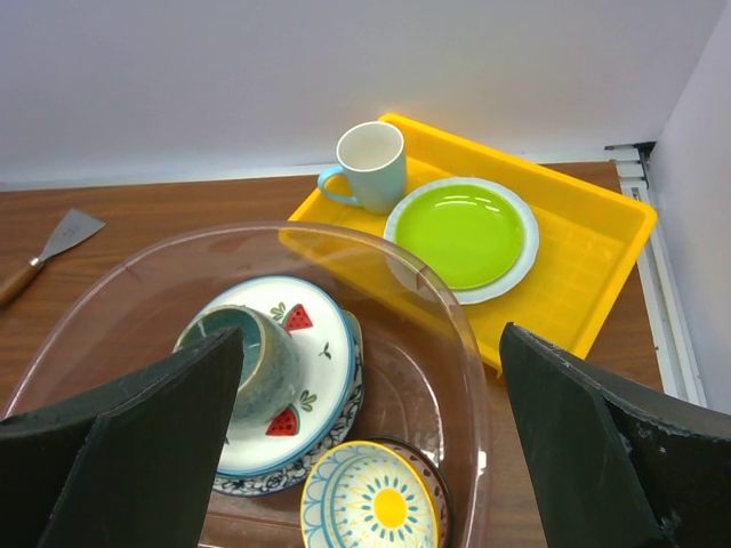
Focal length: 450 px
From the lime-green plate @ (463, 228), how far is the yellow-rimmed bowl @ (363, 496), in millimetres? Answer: approx. 317 mm
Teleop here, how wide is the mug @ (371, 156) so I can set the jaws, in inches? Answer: approx. 3.6 in
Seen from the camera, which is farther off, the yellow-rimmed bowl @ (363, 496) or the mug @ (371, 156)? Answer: the mug
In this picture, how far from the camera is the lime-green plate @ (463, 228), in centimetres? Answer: approx. 54.5 cm
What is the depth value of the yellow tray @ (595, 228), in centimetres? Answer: approx. 53.8 cm
